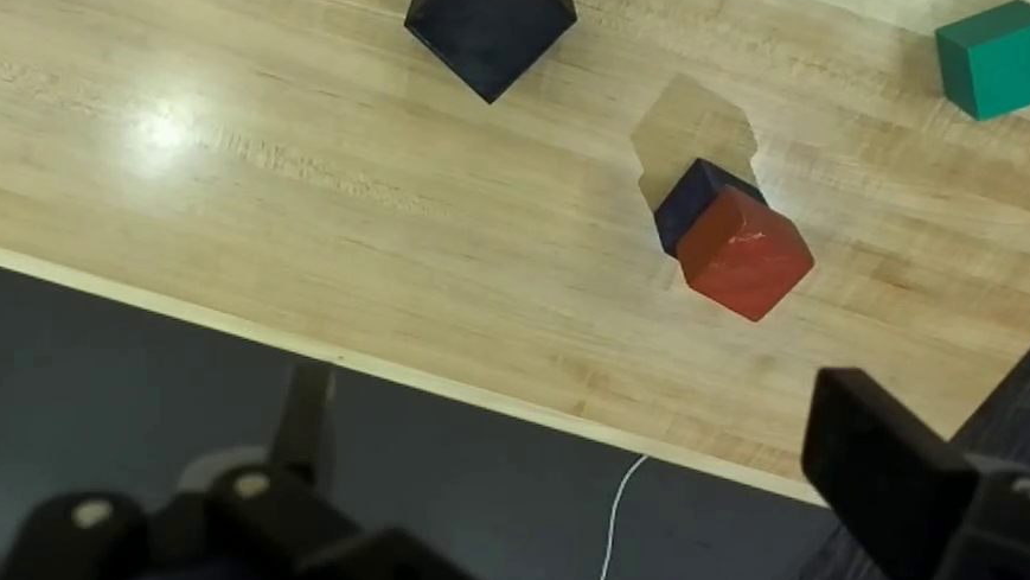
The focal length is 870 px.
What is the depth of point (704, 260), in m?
0.497
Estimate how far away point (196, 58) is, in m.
0.562
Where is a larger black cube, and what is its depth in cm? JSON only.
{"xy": [493, 8], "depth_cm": 45.8}
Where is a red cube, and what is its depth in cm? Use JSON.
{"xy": [747, 257], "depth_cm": 48.5}
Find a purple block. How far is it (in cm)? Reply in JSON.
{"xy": [704, 178], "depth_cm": 54.5}
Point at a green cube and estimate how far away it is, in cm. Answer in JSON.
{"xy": [1005, 44], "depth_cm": 46.3}
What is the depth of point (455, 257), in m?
0.622
